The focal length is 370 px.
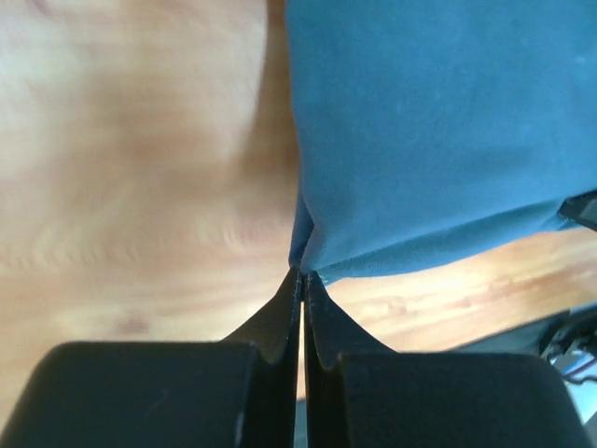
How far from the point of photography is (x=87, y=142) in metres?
0.13

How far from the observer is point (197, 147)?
15.0 cm

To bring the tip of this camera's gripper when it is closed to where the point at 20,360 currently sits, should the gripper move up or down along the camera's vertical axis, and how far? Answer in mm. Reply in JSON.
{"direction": "down", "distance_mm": 43}

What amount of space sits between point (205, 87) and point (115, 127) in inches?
1.44

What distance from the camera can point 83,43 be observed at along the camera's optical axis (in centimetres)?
11.7

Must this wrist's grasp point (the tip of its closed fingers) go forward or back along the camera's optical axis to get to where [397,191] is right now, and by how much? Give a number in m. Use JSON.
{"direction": "forward", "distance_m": 0.020}

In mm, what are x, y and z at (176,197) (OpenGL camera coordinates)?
(-55, 13, -157)

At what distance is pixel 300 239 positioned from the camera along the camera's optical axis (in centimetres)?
15.3

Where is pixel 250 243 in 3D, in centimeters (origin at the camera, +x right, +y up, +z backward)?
(-2.8, -0.8, -18.6)

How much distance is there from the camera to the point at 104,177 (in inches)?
5.56

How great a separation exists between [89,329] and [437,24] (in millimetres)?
210

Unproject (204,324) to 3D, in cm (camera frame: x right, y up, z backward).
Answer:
(-5.6, -5.4, -20.3)

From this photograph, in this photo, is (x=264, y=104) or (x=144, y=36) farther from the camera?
(x=264, y=104)

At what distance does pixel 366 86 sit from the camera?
15.1 centimetres

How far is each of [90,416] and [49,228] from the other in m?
0.14

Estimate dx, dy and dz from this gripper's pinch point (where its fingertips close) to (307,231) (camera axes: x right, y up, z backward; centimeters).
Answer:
(0.2, 1.8, -0.5)

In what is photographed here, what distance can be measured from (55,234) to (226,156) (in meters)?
0.08

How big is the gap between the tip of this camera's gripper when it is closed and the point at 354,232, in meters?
0.03

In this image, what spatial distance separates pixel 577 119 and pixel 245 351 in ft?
0.80

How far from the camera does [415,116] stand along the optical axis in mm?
162

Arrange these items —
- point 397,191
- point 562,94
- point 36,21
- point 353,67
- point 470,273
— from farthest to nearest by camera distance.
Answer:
point 470,273 > point 562,94 > point 397,191 > point 353,67 > point 36,21

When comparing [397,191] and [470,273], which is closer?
[397,191]

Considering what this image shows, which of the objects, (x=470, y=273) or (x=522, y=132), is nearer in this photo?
(x=522, y=132)

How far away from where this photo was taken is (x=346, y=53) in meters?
0.14

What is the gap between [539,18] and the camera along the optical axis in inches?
6.62

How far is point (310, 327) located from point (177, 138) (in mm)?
98

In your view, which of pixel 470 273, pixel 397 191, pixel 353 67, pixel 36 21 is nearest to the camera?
pixel 36 21
